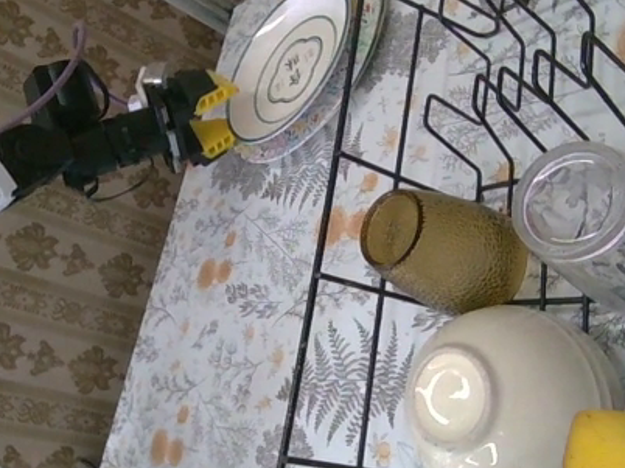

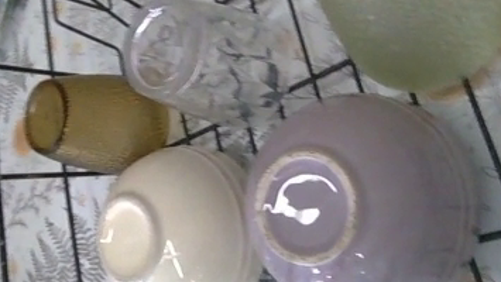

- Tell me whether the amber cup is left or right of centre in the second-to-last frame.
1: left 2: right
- 2
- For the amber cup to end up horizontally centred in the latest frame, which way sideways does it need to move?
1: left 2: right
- 2
